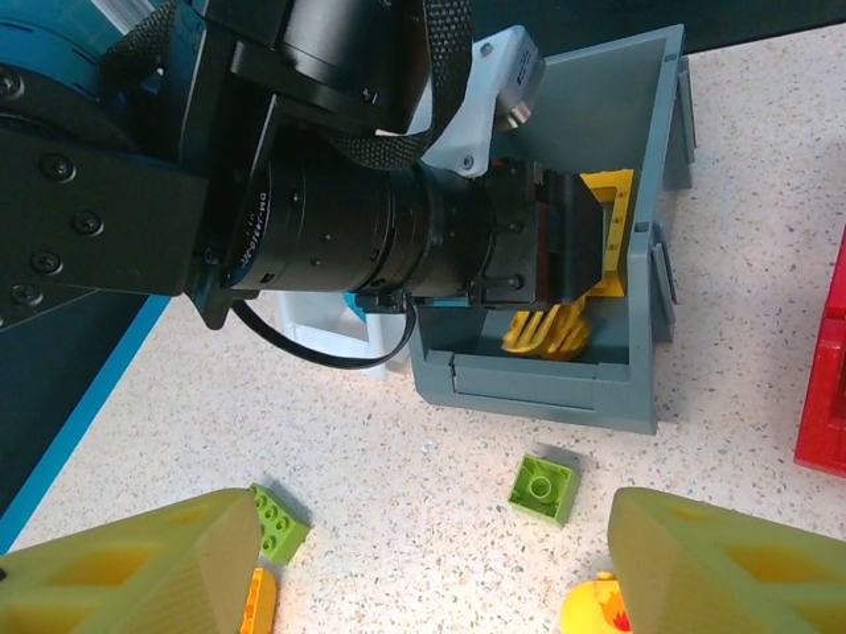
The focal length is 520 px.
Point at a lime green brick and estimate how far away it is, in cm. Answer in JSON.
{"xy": [543, 486], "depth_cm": 31.5}
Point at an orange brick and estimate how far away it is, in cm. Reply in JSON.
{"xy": [258, 601], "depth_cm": 35.4}
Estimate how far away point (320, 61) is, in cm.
13.1
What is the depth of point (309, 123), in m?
0.14
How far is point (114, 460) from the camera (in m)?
0.55
